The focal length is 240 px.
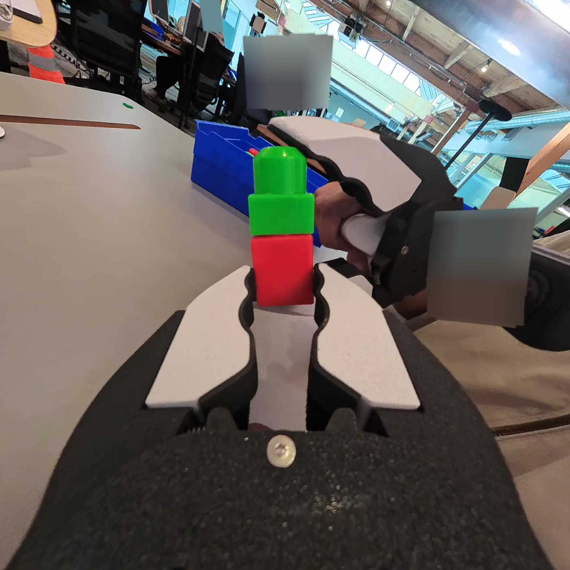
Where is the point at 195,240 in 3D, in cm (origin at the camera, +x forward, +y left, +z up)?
(33.5, 12.6, 6.2)

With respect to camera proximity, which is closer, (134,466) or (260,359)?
(134,466)

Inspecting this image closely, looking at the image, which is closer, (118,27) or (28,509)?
(28,509)

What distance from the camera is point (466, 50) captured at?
4.180 m

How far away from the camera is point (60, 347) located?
17.1cm

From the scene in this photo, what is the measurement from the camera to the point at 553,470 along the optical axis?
0.179m

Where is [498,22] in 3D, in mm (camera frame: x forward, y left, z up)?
(2748, -2451, 3018)

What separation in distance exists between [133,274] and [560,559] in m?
0.392

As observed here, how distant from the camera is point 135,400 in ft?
0.204

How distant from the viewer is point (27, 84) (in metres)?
0.437

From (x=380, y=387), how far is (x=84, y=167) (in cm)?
45.4

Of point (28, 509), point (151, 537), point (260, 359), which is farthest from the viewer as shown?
point (260, 359)

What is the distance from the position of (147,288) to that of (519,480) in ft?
1.173

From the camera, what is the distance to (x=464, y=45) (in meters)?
4.189

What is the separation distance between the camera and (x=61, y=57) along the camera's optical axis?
267.8 centimetres

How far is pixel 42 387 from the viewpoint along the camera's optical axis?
5.96 inches

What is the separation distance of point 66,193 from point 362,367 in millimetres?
377

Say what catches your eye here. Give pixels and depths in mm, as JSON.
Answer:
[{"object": "grey table", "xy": [92, 215], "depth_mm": 278}, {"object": "blue bin", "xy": [222, 166], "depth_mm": 426}]
